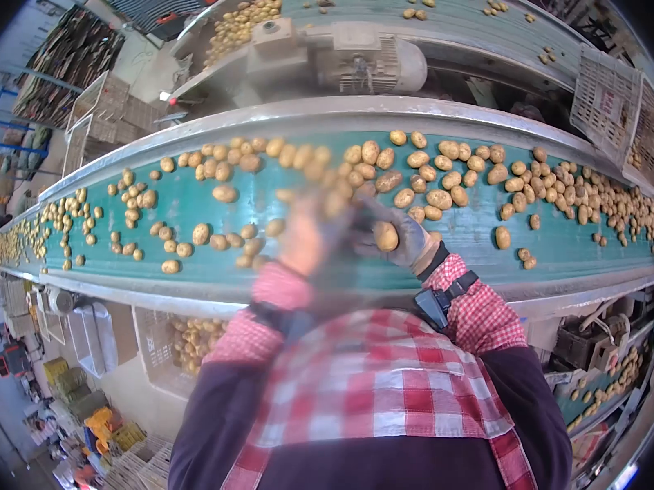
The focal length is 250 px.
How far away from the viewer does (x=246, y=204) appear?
1.861 ft

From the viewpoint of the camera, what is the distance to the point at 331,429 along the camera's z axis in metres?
0.17

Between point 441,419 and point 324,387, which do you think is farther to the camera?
point 324,387

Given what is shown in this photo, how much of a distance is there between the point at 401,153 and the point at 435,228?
0.18m

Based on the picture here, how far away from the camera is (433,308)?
1.162 feet

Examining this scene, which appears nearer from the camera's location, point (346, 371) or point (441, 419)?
point (441, 419)

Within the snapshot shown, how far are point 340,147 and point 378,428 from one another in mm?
504

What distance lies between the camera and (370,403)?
0.600ft

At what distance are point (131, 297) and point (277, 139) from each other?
61.2 cm

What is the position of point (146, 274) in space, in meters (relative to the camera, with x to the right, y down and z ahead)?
(-0.524, 0.083, 0.593)

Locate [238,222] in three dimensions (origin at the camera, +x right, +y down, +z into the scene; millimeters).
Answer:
(-209, -53, 570)

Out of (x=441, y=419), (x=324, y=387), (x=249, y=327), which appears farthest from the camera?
(x=249, y=327)

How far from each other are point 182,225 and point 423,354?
0.62 meters

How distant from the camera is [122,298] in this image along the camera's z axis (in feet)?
1.84

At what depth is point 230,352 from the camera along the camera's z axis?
318 millimetres

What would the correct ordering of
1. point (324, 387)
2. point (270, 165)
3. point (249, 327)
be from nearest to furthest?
point (324, 387) → point (249, 327) → point (270, 165)

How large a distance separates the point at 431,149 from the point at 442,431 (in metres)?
0.52

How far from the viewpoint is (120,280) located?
23.25 inches

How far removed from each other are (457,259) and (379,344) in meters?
0.23

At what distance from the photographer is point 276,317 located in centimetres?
35.5

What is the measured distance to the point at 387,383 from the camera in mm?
198

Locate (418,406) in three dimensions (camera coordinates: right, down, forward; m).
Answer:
(0.079, 0.136, 0.171)
